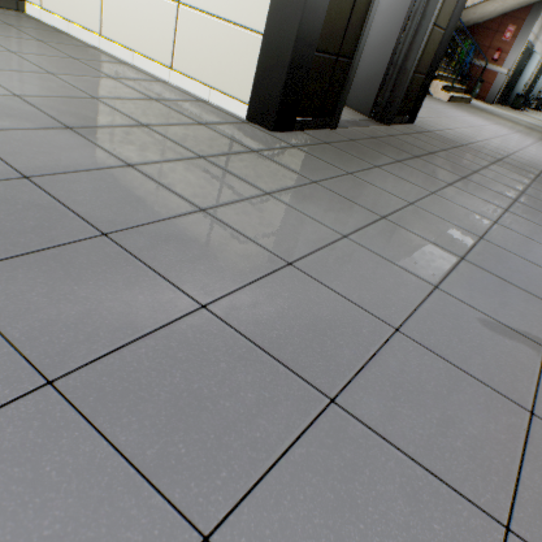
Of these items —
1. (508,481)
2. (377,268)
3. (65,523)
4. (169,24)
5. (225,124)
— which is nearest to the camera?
(65,523)

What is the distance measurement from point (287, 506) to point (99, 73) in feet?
12.0

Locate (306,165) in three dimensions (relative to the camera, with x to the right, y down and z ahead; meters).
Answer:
(0.25, -0.71, 2.93)

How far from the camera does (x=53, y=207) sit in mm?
1603

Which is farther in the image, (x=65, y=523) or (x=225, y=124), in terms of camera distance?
(x=225, y=124)

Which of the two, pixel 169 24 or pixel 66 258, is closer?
pixel 66 258

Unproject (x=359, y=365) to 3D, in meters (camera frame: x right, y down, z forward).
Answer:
(0.28, 0.30, 1.28)

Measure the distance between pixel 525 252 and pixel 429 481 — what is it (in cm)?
216

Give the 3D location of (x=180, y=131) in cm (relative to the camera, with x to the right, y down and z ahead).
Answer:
(-59, -89, 280)

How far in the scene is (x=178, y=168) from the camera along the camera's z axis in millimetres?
2263

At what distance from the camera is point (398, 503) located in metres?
0.90

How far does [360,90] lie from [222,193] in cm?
393

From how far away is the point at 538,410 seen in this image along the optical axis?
1320 mm

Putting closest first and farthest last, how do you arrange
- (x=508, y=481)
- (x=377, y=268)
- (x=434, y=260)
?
(x=508, y=481) → (x=377, y=268) → (x=434, y=260)

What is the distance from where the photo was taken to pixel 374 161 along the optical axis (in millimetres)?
3561

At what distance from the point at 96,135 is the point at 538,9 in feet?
56.4

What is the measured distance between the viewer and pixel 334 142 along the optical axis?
12.3 feet

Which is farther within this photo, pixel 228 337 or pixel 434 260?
pixel 434 260

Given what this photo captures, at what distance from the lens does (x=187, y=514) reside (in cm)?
78

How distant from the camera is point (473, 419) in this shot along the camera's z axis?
120cm

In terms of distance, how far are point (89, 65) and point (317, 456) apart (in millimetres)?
3787

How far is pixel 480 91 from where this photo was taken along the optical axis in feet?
51.6

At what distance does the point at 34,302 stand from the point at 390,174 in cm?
284
